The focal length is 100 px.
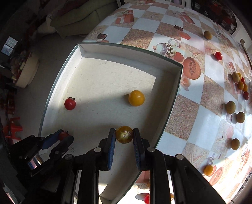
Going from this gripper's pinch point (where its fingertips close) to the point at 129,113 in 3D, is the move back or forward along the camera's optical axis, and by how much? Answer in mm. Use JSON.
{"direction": "forward", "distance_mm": 20}

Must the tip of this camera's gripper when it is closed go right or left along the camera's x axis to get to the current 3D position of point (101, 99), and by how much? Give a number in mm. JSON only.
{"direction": "left", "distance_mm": 39}

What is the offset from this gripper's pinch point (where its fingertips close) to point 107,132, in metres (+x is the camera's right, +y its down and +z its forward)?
(-0.026, 0.005, 0.022)

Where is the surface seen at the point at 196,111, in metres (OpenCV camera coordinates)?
(0.123, 0.008, 0.129)

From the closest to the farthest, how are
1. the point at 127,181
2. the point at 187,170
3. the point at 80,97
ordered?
1. the point at 187,170
2. the point at 127,181
3. the point at 80,97

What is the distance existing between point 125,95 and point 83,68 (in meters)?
0.113

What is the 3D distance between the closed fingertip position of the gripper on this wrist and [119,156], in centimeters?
4.7

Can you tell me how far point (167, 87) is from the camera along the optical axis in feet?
0.474

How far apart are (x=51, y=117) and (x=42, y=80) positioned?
4.913 feet

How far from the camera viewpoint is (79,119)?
166mm

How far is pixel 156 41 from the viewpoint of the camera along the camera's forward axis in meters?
0.165

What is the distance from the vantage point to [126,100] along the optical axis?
154 millimetres

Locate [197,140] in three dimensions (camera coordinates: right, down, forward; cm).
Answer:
(12.6, 5.6, 12.1)

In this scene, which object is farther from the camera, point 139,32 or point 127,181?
point 139,32

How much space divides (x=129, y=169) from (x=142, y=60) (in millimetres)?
186

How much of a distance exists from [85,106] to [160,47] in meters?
0.190

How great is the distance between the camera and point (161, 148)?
0.134 meters

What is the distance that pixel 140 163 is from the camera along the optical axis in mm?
67

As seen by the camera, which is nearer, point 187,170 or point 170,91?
point 187,170

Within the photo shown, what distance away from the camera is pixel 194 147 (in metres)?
0.120

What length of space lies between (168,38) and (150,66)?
100 millimetres

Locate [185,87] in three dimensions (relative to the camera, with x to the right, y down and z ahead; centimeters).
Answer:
(10.6, -3.3, 14.0)

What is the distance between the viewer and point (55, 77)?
989 millimetres

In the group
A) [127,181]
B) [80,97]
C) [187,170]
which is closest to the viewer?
[187,170]

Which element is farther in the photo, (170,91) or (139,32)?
(139,32)

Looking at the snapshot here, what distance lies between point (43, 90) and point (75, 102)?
137.0 centimetres

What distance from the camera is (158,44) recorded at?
163 mm
